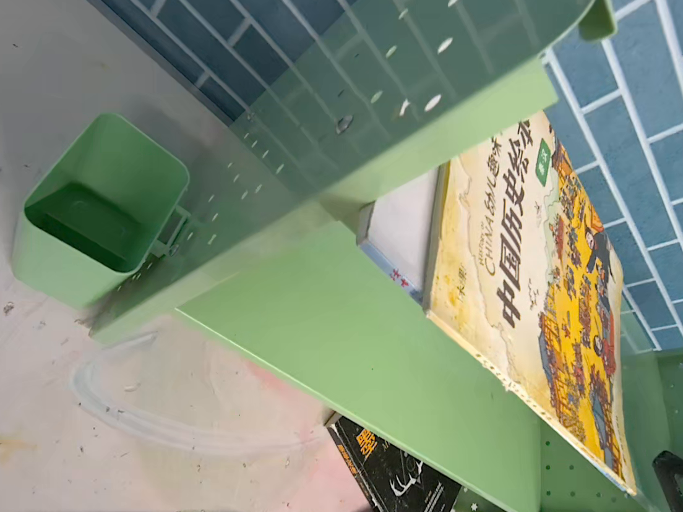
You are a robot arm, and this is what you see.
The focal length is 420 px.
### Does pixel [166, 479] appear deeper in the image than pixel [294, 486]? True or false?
false

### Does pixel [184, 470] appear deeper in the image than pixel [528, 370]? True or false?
true

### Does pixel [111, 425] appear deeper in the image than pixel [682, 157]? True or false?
false

